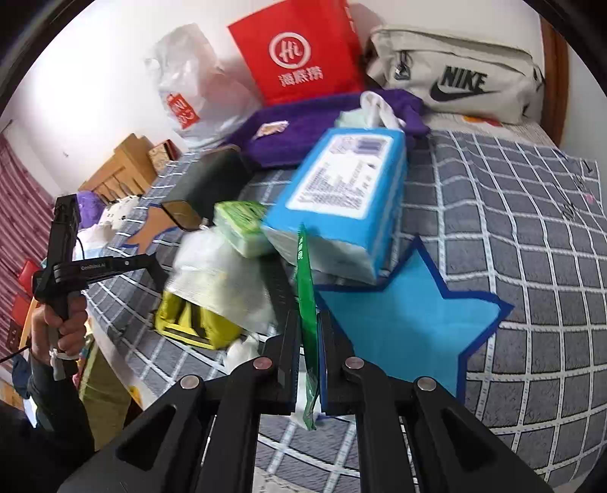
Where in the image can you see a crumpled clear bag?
[216, 276]

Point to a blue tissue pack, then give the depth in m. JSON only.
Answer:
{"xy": [341, 197], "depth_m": 0.168}

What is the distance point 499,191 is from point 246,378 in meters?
0.285

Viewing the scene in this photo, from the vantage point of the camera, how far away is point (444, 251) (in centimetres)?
17.6

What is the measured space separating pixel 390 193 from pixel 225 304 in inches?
6.27

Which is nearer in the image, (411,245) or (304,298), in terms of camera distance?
(304,298)

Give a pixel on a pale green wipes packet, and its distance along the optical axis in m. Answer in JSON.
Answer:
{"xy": [242, 227], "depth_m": 0.203}

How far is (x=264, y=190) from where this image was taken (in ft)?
0.996

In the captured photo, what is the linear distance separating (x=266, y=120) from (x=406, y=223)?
1.327ft

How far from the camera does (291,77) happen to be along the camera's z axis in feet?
1.240

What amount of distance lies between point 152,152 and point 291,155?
88.1 cm

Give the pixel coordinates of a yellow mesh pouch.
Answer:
(197,322)

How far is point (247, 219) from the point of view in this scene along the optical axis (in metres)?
0.210

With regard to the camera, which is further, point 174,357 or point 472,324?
point 174,357

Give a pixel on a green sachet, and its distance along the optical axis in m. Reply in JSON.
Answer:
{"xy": [306, 303], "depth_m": 0.116}

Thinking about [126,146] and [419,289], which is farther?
[126,146]

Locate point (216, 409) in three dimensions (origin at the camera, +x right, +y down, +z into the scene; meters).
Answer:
(-0.031, 0.050, 0.061)

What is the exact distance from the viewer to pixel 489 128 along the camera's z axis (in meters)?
0.262

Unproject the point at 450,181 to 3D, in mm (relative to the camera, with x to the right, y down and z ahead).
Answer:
(154, -84, 210)

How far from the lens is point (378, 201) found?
159 millimetres

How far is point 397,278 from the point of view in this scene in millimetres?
179

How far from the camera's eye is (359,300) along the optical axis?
177mm
